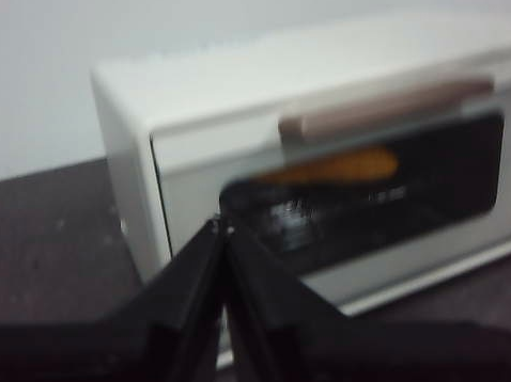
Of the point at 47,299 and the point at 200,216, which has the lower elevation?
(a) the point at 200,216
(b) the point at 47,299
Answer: b
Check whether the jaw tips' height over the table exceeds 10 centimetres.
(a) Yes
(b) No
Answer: a
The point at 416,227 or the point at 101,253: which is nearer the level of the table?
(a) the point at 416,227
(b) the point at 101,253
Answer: b
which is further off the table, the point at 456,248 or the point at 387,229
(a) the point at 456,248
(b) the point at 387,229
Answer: b
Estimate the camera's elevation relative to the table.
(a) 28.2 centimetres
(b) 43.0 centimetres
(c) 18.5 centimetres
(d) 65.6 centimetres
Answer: a
